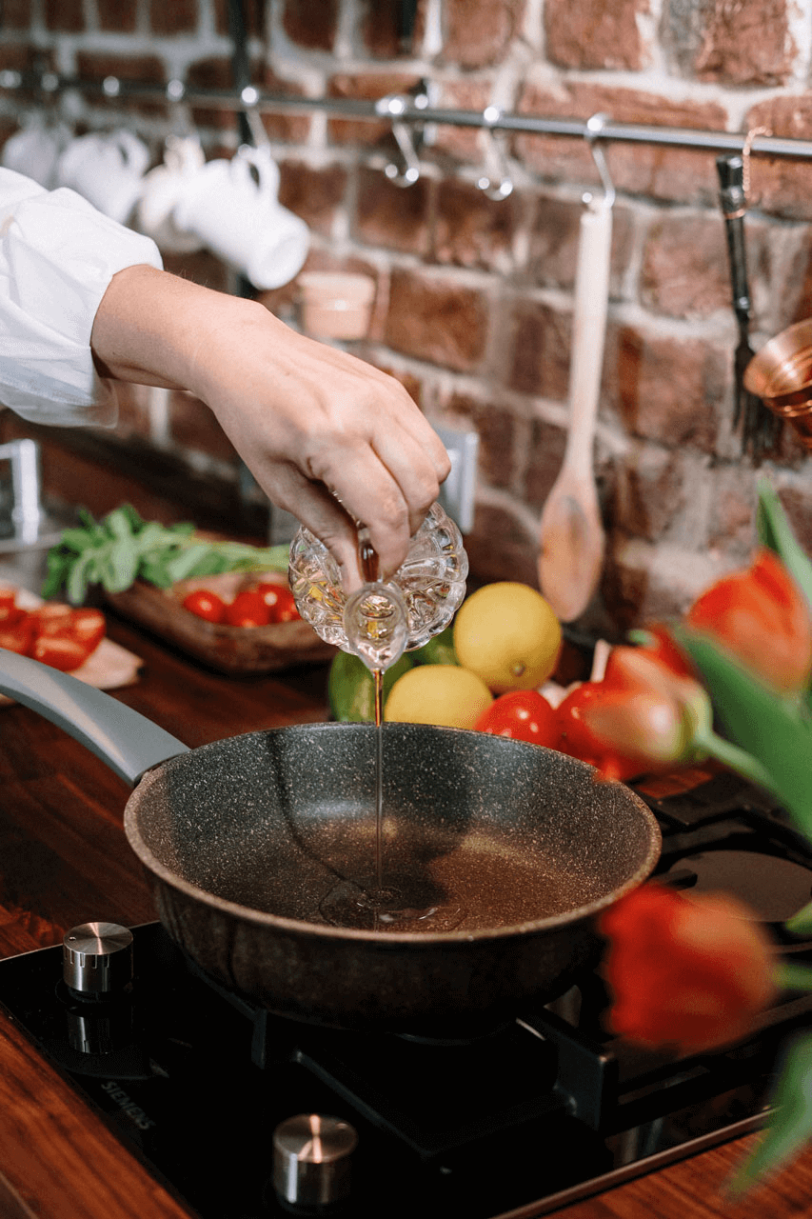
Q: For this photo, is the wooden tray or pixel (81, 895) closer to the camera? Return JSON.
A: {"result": "pixel (81, 895)"}
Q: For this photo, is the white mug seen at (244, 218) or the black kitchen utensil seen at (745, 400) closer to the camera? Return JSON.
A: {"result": "black kitchen utensil"}
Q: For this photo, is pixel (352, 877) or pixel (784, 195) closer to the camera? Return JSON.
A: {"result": "pixel (352, 877)"}
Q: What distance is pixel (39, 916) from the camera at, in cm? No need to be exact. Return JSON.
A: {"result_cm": 103}
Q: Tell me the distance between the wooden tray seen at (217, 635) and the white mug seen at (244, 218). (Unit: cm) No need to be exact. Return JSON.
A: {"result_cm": 35}
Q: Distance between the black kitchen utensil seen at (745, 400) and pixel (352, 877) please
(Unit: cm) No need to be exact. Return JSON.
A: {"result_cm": 45}
